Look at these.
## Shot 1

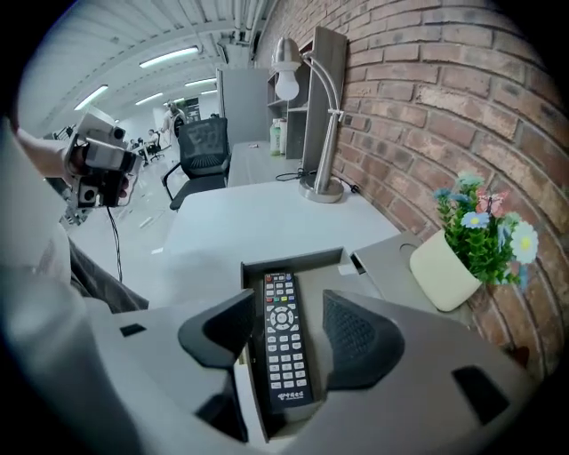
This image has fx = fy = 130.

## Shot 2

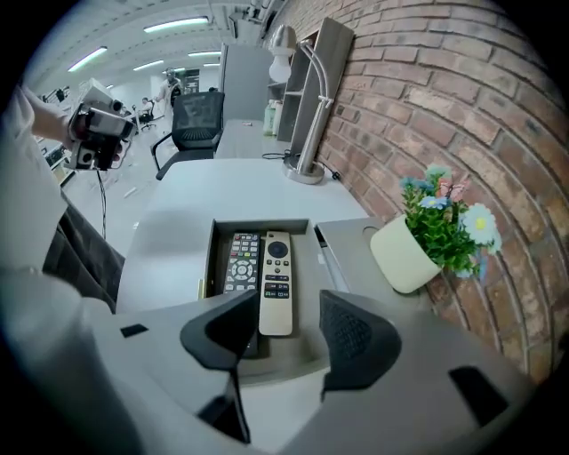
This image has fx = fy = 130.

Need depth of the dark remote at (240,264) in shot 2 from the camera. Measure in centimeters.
19
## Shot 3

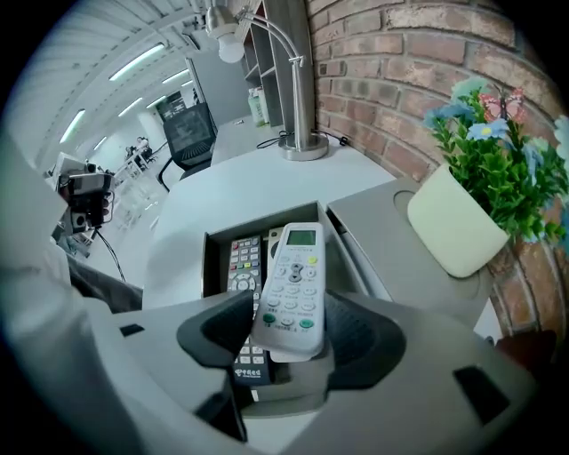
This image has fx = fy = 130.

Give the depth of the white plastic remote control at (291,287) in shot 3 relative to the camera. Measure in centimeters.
10
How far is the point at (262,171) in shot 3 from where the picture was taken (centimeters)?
33
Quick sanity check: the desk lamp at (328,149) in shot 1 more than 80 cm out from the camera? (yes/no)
no
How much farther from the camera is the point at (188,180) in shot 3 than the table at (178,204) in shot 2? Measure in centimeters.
11
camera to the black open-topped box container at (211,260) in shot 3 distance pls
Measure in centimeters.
17
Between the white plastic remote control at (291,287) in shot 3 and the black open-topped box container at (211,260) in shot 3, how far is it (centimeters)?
14
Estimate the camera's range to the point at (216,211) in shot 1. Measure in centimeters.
35
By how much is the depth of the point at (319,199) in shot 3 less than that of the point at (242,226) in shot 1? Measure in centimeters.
6
